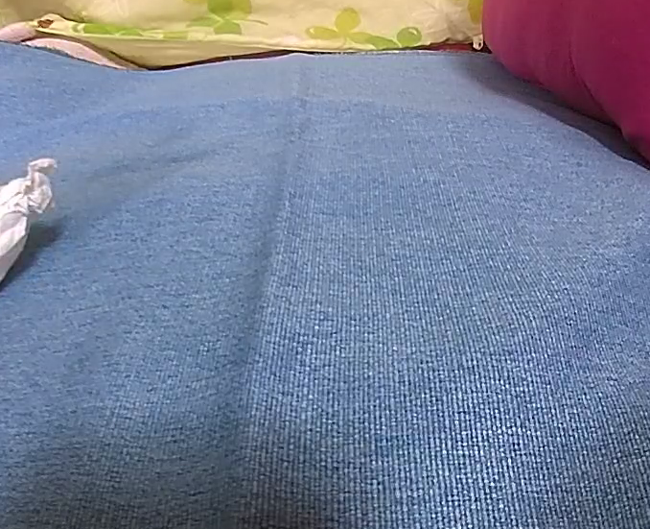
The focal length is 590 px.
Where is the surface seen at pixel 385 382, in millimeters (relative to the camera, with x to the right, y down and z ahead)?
(16, 30, 150)

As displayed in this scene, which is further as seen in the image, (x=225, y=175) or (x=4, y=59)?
(x=4, y=59)

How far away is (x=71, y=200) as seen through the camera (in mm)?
276

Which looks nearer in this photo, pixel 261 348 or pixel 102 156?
pixel 261 348

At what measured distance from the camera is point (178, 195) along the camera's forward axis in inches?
10.24

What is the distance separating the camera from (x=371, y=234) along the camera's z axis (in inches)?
8.55

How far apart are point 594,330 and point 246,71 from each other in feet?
1.325

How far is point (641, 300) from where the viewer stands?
18.1 cm

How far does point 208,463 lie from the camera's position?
0.426 ft

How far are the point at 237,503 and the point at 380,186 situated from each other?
6.47 inches

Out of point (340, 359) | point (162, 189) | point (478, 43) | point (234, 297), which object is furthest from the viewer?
point (478, 43)

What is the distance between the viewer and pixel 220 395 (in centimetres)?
14.9

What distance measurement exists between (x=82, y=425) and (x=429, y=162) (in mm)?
196

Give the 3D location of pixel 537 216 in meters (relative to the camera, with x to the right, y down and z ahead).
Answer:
(0.085, -0.023, 0.230)

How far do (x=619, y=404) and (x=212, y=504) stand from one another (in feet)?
0.355

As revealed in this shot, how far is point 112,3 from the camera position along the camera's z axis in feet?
2.067

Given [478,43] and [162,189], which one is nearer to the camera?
[162,189]

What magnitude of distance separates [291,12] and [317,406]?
60.2 cm

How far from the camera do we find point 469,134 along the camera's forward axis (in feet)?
1.035

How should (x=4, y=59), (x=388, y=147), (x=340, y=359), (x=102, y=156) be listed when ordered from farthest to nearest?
1. (x=4, y=59)
2. (x=102, y=156)
3. (x=388, y=147)
4. (x=340, y=359)

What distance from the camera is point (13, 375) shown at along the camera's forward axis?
0.166 meters

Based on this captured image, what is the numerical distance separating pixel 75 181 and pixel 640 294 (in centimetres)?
27.1

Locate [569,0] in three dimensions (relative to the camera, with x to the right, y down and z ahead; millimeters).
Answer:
(149, -183, 336)
